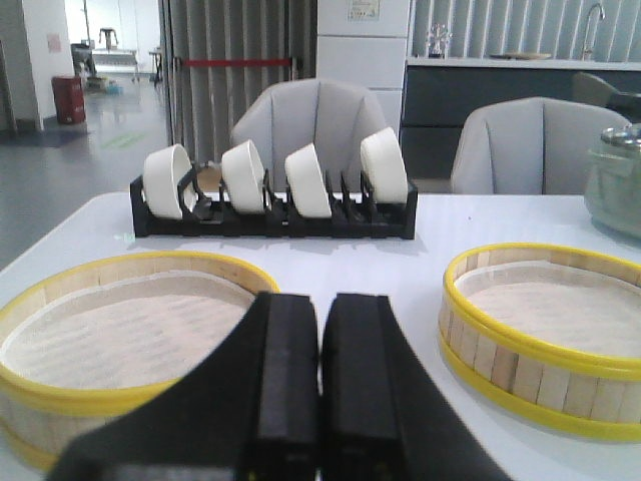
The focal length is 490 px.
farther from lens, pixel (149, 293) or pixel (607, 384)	pixel (149, 293)
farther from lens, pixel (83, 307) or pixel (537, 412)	pixel (83, 307)
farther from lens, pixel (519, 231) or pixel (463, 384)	pixel (519, 231)
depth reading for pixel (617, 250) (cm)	70.3
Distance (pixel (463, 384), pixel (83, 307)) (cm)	35.0
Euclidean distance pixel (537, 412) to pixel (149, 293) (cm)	36.2
